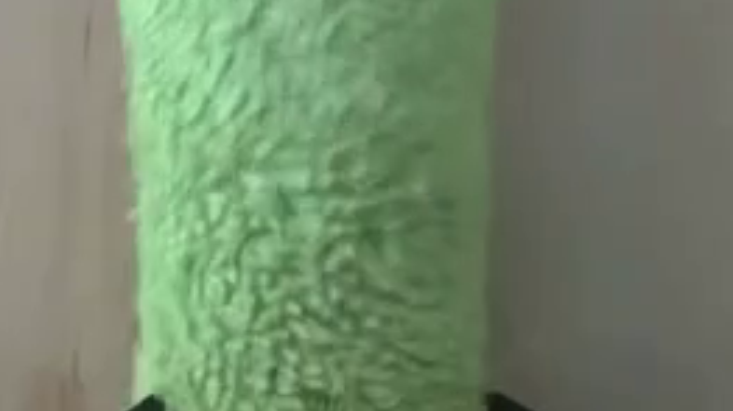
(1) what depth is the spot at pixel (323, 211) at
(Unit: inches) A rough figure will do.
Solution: About 3 inches.
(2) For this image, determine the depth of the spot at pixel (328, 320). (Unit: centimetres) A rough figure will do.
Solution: About 9 centimetres.
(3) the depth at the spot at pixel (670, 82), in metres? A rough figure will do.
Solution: About 0.12 metres.
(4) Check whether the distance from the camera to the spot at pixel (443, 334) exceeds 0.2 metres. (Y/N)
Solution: N.
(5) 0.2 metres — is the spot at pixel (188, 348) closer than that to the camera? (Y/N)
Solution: Y.
